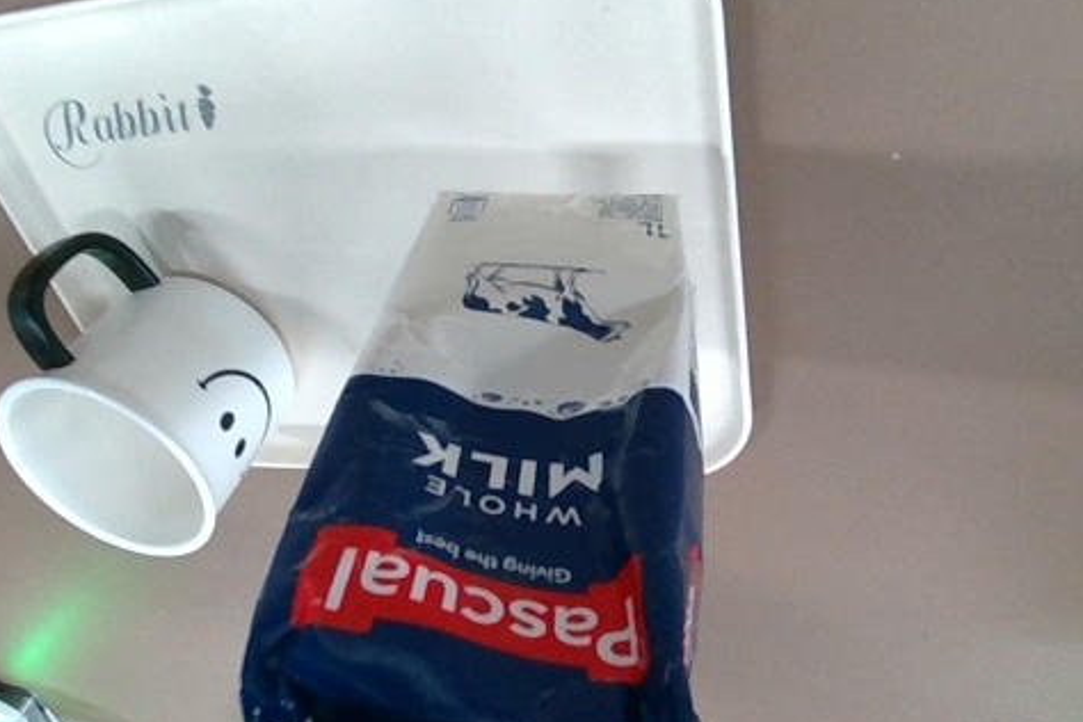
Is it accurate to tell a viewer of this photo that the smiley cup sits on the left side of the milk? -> yes
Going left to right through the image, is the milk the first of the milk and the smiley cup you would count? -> no
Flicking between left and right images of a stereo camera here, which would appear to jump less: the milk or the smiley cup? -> the smiley cup
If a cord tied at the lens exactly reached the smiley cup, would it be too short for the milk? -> no
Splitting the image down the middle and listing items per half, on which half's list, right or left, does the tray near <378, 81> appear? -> left
